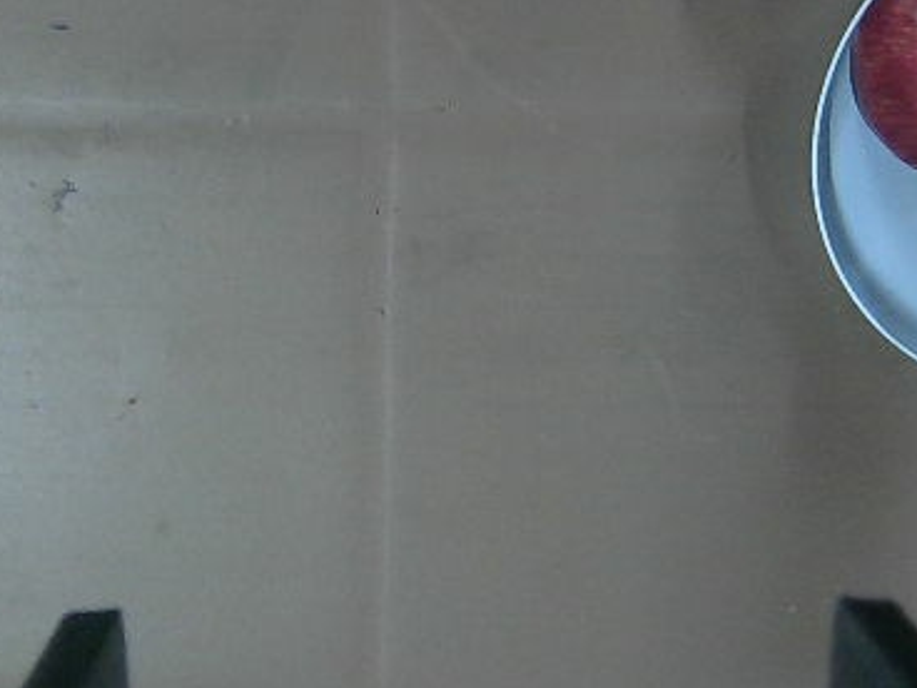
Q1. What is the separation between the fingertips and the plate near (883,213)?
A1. Around 12 inches to the plate.

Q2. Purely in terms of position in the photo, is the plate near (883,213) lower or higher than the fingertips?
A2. In the photo, the plate near (883,213) appears higher than the fingertips.

